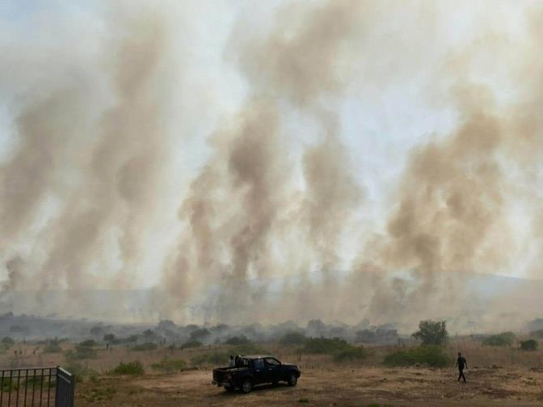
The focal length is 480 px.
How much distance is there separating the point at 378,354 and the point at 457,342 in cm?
1858

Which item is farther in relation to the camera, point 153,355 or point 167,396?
point 153,355

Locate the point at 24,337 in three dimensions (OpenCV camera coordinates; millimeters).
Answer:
(-38818, 21219, 76959)

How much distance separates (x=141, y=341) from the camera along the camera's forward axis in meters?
73.0

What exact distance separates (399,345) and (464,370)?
19.6 m

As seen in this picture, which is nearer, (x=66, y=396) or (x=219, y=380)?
(x=66, y=396)

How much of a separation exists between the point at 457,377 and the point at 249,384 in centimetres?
1168

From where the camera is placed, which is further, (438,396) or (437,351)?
(437,351)

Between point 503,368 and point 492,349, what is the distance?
15120 millimetres

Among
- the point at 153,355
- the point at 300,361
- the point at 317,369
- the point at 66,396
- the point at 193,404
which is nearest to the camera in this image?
the point at 66,396

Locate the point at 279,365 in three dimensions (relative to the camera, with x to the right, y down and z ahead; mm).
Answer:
(396, 7402, 21963)

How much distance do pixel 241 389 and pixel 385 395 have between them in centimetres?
605

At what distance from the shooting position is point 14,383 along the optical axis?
80.3 ft

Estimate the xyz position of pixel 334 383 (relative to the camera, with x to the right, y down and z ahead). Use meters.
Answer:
(3.13, 8.86, 23.62)

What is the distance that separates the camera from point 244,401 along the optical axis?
18644mm

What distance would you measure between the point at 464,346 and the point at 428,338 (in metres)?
3.61

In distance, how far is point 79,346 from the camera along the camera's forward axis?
54.1m

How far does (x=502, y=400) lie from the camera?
1866 centimetres

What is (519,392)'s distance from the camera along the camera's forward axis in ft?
66.8

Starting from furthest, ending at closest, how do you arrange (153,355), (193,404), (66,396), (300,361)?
1. (153,355)
2. (300,361)
3. (193,404)
4. (66,396)

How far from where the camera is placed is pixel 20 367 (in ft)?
115

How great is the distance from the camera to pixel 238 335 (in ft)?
256

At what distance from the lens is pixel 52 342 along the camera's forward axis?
61850 millimetres
